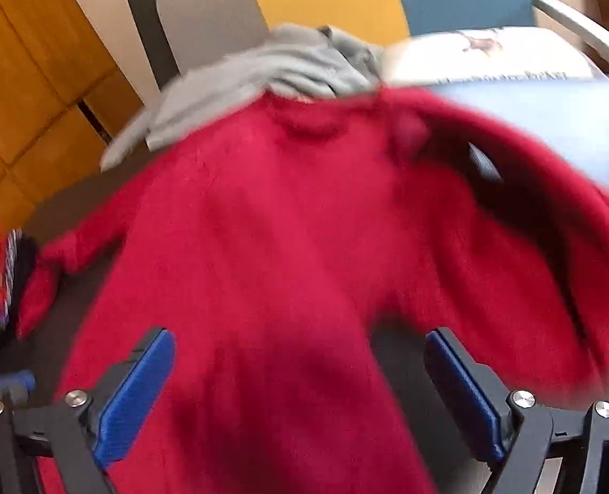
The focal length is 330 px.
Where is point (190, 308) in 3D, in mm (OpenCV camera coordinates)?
(-83, 46, 226)

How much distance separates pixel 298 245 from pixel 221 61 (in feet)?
2.81

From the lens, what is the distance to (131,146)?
812mm

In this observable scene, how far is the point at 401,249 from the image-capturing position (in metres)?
0.22

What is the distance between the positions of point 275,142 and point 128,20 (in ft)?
4.43

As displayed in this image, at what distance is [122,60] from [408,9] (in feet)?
4.28

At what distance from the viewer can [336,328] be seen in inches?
7.06

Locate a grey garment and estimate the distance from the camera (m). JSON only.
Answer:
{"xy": [267, 77], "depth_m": 0.667}

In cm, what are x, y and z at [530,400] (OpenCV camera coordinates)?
(6.2, 4.2, 6.6)

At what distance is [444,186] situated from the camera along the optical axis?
228mm

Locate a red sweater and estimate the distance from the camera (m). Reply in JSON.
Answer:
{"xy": [289, 236], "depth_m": 0.232}

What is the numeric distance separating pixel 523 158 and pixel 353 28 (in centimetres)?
76.5

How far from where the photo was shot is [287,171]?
0.951ft

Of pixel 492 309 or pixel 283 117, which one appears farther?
pixel 283 117

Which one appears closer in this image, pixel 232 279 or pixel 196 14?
pixel 232 279

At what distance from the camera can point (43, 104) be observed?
904 mm

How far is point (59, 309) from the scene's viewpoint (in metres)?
0.34

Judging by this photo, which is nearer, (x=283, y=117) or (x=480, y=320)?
(x=480, y=320)

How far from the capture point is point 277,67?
0.67 meters
